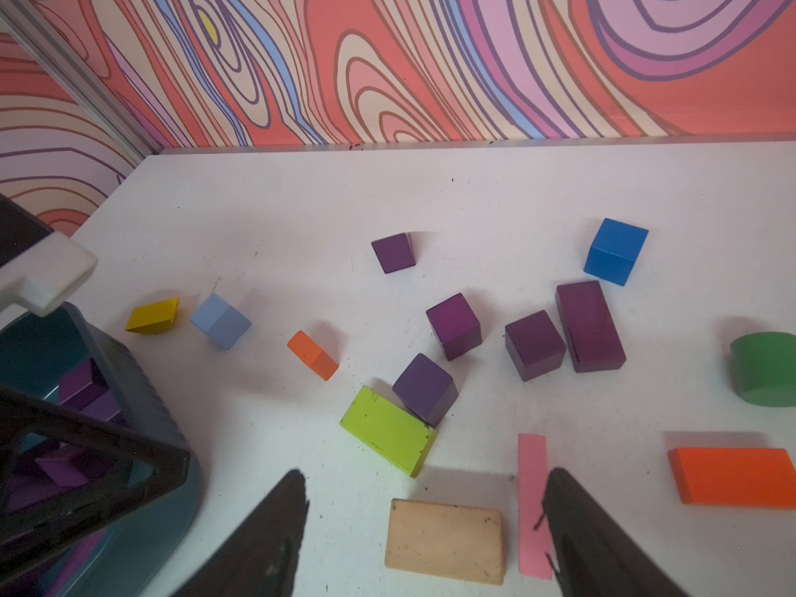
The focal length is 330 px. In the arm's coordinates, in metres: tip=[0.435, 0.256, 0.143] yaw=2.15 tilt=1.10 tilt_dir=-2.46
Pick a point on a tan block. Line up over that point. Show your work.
Tan block: pixel (447, 541)
Where the gripper would land: (464, 521)
Gap right in the image ≈ -0.009 m
Gap up in the image ≈ -0.008 m
Image right, in the arm's axes = (cos(yaw), sin(yaw)) = (cos(2.15), sin(2.15)) = (-0.547, 0.837)
Image up, in the arm's axes = (-sin(yaw), cos(yaw)) = (-0.837, -0.547)
Move = gap right × image right + gap up × image up = -0.009 × (-0.547, 0.837) + (-0.008) × (-0.837, -0.547) = (0.012, -0.003) m
Target = tip + move = (0.435, 0.256) + (0.012, -0.003) = (0.447, 0.253) m
Length of the move = √(0.012² + (-0.003)²) = 0.012 m
Lined up before the move (within 0.02 m)? 0.012 < 0.02, so yes
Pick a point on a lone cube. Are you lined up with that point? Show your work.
Lone cube: pixel (392, 251)
Where the gripper would land: (464, 521)
Gap right in the image ≈ -0.052 m
Gap up in the image ≈ 0.188 m
Image right, in the arm's axes = (cos(yaw), sin(yaw)) = (cos(2.15), sin(2.15)) = (-0.547, 0.837)
Image up, in the arm's axes = (-sin(yaw), cos(yaw)) = (-0.837, -0.547)
Move = gap right × image right + gap up × image up = -0.052 × (-0.547, 0.837) + 0.188 × (-0.837, -0.547) = (-0.129, -0.146) m
Target = tip + move = (0.435, 0.256) + (-0.129, -0.146) = (0.306, 0.110) m
Length of the move = √((-0.129)² + (-0.146)²) = 0.195 m
Lined up (within 0.02 m)? 0.195 ≥ 0.02, so no
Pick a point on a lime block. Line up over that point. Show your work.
Lime block: pixel (388, 430)
Where the gripper would land: (464, 521)
Gap right in the image ≈ -0.049 m
Gap up in the image ≈ 0.049 m
Image right, in the arm's axes = (cos(yaw), sin(yaw)) = (cos(2.15), sin(2.15)) = (-0.547, 0.837)
Image up, in the arm's axes = (-sin(yaw), cos(yaw)) = (-0.837, -0.547)
Move = gap right × image right + gap up × image up = -0.049 × (-0.547, 0.837) + 0.049 × (-0.837, -0.547) = (-0.014, -0.068) m
Target = tip + move = (0.435, 0.256) + (-0.014, -0.068) = (0.421, 0.188) m
Length of the move = √((-0.014)² + (-0.068)²) = 0.069 m
Lined up before the move (within 0.02 m)? 0.069 ≥ 0.02, so no
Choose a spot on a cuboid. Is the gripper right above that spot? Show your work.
Cuboid: pixel (589, 326)
Where the gripper would land: (464, 521)
Gap right in the image ≈ 0.092 m
Gap up in the image ≈ 0.106 m
Image right, in the arm's axes = (cos(yaw), sin(yaw)) = (cos(2.15), sin(2.15)) = (-0.547, 0.837)
Image up, in the arm's axes = (-sin(yaw), cos(yaw)) = (-0.837, -0.547)
Move = gap right × image right + gap up × image up = 0.092 × (-0.547, 0.837) + 0.106 × (-0.837, -0.547) = (-0.139, 0.019) m
Target = tip + move = (0.435, 0.256) + (-0.139, 0.019) = (0.296, 0.275) m
Length of the move = √((-0.139)² + 0.019²) = 0.140 m
Lined up (within 0.02 m)? 0.140 ≥ 0.02, so no
